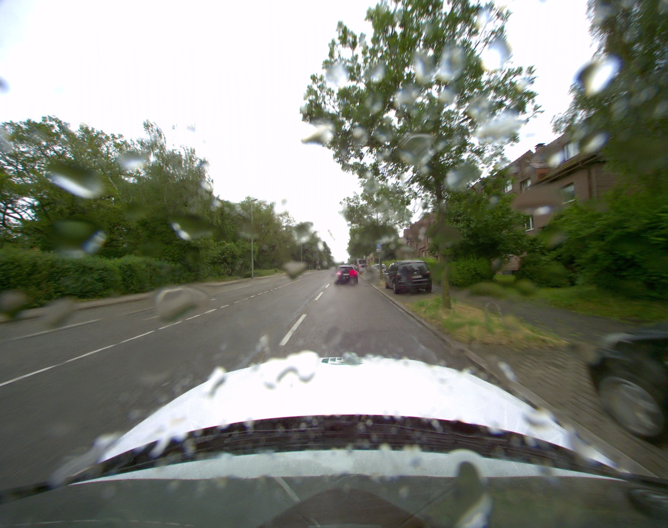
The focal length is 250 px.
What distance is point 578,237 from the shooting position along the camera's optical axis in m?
7.60

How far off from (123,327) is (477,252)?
14691mm

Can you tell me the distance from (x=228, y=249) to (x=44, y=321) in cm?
2135

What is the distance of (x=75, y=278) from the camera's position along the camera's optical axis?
1233 centimetres

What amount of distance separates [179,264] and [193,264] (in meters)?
2.00

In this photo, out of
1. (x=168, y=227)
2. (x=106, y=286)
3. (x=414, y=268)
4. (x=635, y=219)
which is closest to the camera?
(x=635, y=219)

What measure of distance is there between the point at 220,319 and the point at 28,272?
1039 cm

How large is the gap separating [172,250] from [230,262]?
9392 millimetres

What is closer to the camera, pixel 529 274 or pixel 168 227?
pixel 529 274

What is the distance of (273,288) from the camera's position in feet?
56.3

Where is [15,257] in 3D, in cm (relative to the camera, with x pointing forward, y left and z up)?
(994, 1288, 19)

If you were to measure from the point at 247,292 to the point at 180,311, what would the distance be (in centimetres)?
577

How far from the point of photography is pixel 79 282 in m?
12.5

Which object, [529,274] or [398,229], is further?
[398,229]

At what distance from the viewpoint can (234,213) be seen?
51.0 m

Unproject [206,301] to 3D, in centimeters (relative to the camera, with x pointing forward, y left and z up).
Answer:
(1136, 600, -174)

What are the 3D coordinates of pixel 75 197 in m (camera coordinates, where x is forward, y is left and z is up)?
(21.19, 22.29, 5.40)

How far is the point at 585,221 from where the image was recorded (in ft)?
26.1

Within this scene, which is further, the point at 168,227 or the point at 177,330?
the point at 168,227

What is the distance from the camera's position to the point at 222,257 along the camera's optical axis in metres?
28.8

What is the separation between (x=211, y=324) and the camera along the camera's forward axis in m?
6.51

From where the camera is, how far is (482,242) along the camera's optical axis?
1272cm

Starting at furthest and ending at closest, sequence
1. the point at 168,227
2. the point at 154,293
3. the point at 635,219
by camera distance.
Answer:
the point at 168,227
the point at 154,293
the point at 635,219
